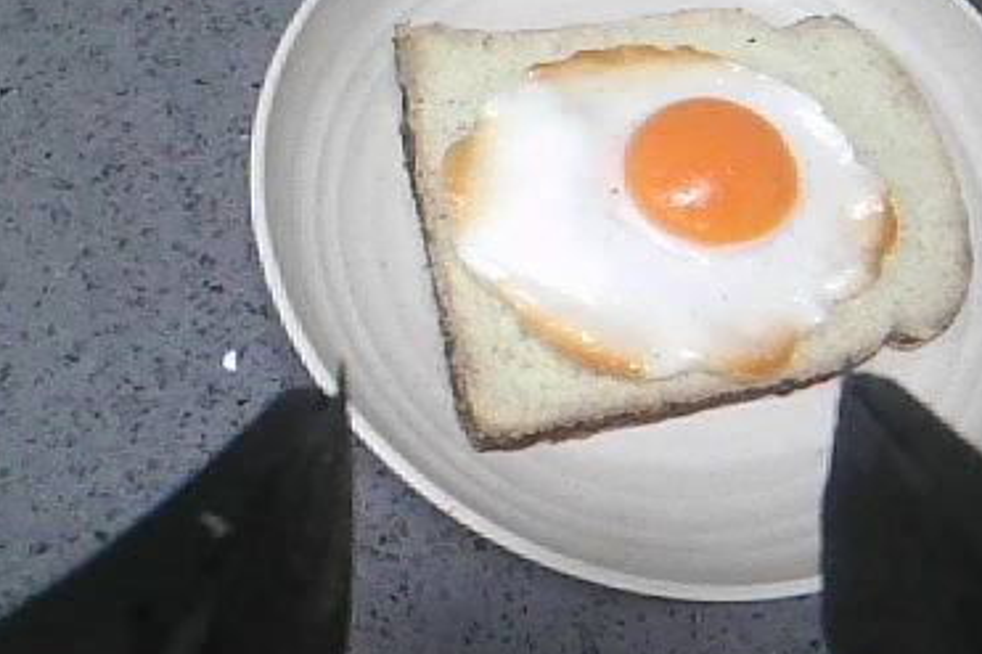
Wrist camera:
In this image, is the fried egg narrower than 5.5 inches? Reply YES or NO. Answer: YES
